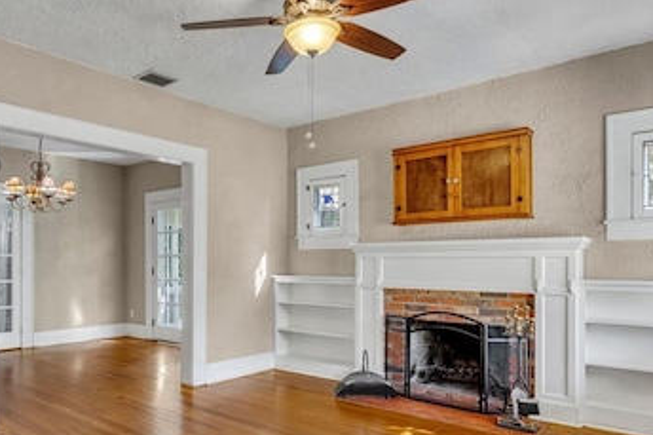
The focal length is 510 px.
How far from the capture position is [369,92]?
4766 mm

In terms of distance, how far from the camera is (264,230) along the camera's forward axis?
5509mm

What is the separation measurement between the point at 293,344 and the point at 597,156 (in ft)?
11.0

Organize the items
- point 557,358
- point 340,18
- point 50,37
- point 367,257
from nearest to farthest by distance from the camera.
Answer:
point 340,18, point 50,37, point 557,358, point 367,257

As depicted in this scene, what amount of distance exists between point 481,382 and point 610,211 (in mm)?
1590

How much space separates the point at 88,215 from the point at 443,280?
18.2 feet

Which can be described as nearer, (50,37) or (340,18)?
(340,18)

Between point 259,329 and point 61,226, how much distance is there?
3.78 meters

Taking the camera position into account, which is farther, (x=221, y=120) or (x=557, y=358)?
(x=221, y=120)

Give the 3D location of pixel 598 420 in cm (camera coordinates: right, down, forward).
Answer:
(190, 146, 378)

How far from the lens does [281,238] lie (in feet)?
18.8

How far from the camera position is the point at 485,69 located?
4.32 meters

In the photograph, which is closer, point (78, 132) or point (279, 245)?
point (78, 132)

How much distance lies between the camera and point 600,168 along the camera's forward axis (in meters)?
4.09

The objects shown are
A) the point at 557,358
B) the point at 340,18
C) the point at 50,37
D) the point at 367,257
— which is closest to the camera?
the point at 340,18

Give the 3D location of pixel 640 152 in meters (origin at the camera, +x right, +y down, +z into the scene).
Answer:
(2.16, -0.42, 3.95)

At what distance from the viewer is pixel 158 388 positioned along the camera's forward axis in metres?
4.43

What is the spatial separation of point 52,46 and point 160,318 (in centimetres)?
479

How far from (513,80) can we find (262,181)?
8.29 feet

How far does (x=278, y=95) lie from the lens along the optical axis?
4.71m

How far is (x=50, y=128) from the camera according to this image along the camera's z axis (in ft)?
11.7

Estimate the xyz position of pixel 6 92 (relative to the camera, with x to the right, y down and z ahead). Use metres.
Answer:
(-2.21, -0.86, 3.34)

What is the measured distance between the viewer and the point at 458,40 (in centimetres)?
376
